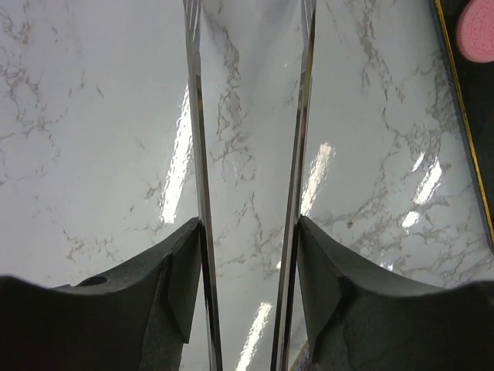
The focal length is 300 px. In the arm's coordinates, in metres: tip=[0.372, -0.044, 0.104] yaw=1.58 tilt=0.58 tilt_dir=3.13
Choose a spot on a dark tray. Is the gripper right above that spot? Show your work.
Dark tray: at (471, 79)
Where the gripper would land: (247, 174)
Offset right in the picture ≈ 0.161 m
Offset up in the picture ≈ 0.071 m
Picture right, in the arm's axes = (cos(yaw), sin(yaw)) = (cos(1.58), sin(1.58)) = (-0.009, 1.000)
Picture up, in the arm's axes = (-sin(yaw), cos(yaw)) = (-1.000, -0.009)
Move = offset right · picture right + offset up · picture up = 0.161 · (-0.009, 1.000) + 0.071 · (-1.000, -0.009) = (-0.072, 0.160) m
New position = tip + move = (0.372, -0.044) + (-0.072, 0.160) = (0.300, 0.116) m
Distance to move = √((-0.072)² + 0.160²) = 0.175 m
Lined up (within 0.02 m)? 0.175 ≥ 0.02, so no
